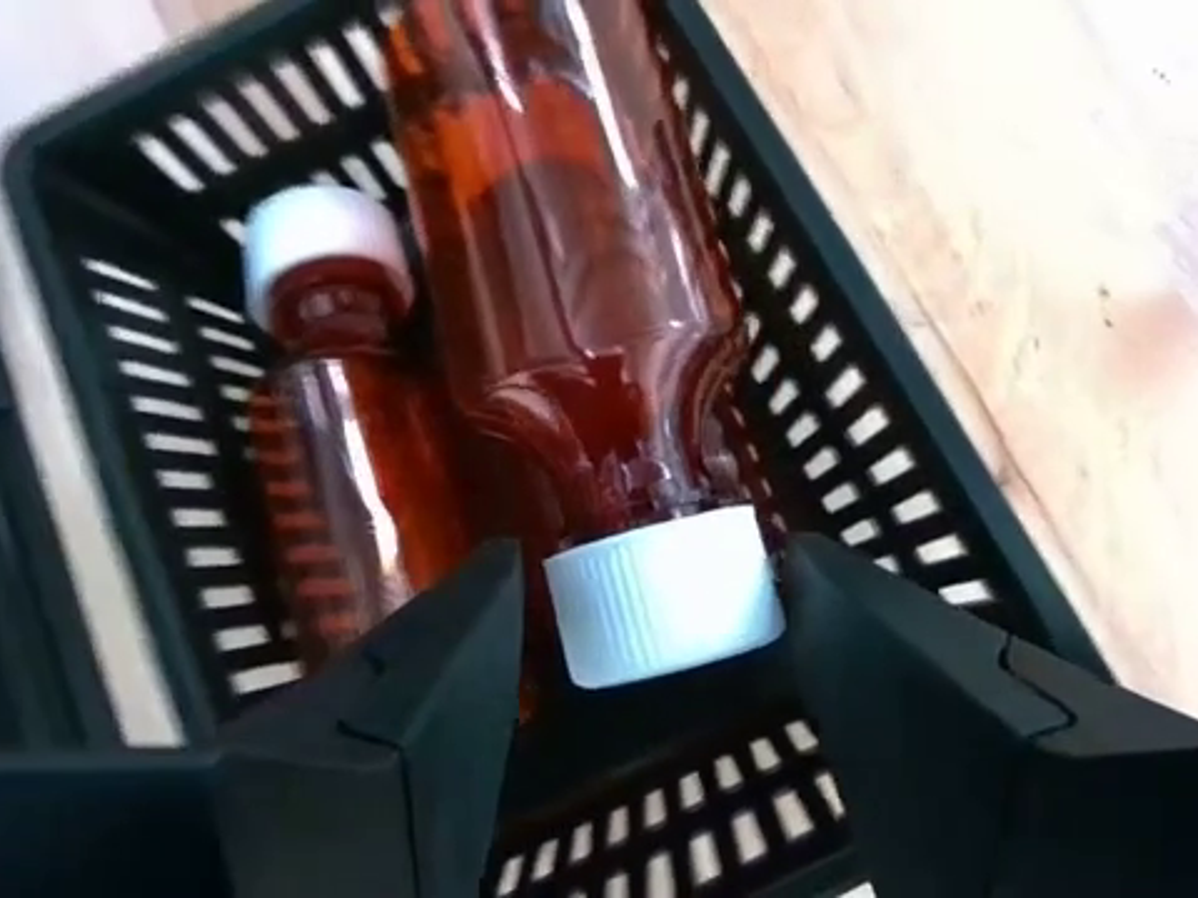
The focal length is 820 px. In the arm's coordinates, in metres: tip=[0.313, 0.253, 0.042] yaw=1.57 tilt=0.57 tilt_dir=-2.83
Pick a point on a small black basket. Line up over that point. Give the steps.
Small black basket: pixel (675, 796)
Going straight down, the gripper lands at: (673, 588)
Offset right in the image ≈ -0.005 m
Offset up in the image ≈ -0.037 m
Image right, in the arm's axes = (cos(yaw), sin(yaw)) = (cos(1.57), sin(1.57)) = (0.001, 1.000)
Image up, in the arm's axes = (-sin(yaw), cos(yaw)) = (-1.000, 0.001)
Move = offset right × image right + offset up × image up = -0.005 × (0.001, 1.000) + (-0.037) × (-1.000, 0.001) = (0.037, -0.005) m
New position = tip + move = (0.313, 0.253) + (0.037, -0.005) = (0.350, 0.248) m
Distance to move = √(0.037² + (-0.005)²) = 0.037 m
Already lined up (within 0.02 m)? 0.037 ≥ 0.02, so no
